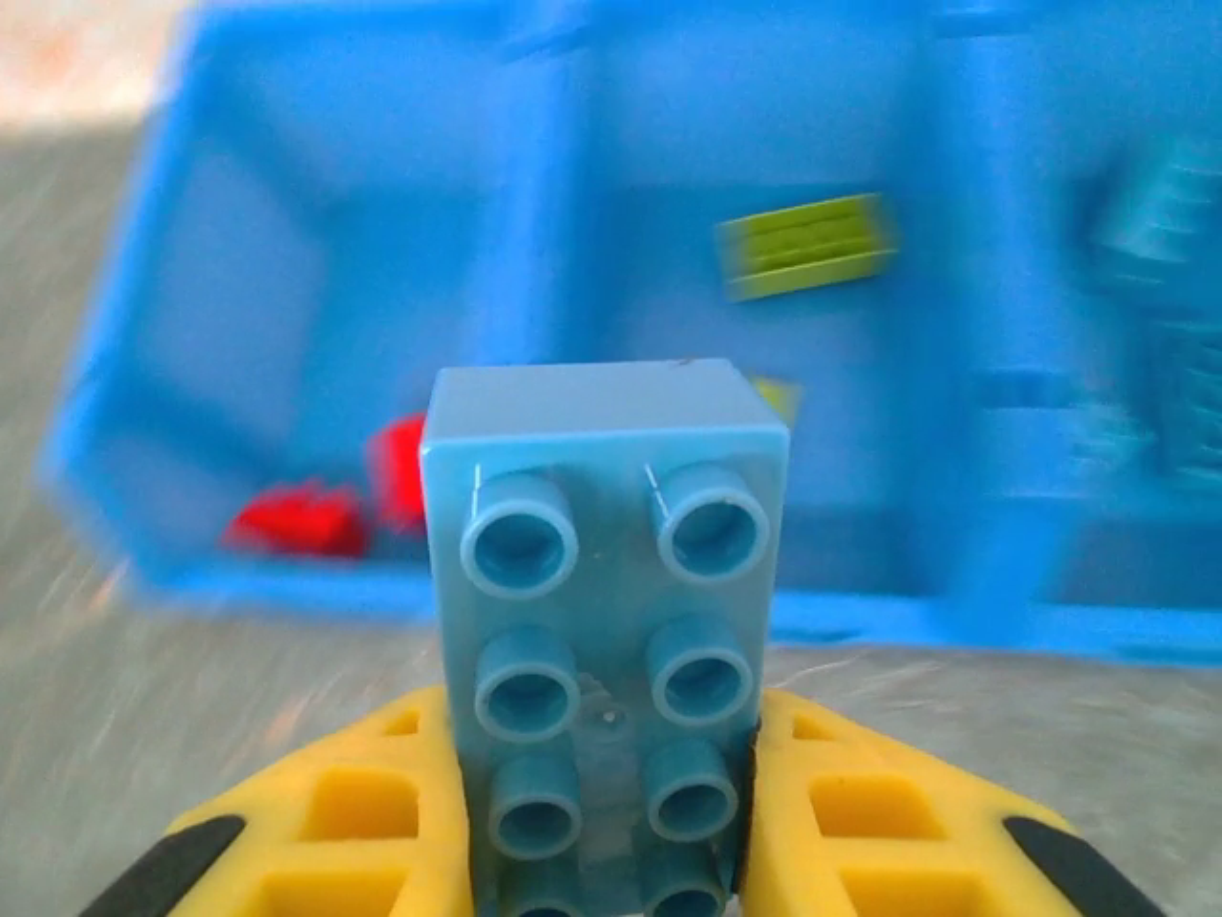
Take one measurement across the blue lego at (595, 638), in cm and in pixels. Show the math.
True size ≈ 3.3 cm
Edges: (443, 638), (764, 638)
Size in pixels = 764 - 443 = 321 px
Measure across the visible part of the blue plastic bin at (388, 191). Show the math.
True size ≈ 41.5 cm
Edges: (88, 332), (1150, 332)
Size in pixels = 1150 - 88 = 1062 px
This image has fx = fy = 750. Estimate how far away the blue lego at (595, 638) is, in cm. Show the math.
Depth = focal length × true size / size in pixels = 750 × 3.3 / 321 = 7.7 cm
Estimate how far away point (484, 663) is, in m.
0.07
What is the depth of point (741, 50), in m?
0.30
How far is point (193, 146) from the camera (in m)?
0.29
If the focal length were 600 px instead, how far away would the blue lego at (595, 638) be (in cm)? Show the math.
Depth = focal length × true size / size in pixels = 600 × 3.3 / 321 = 6.2 cm
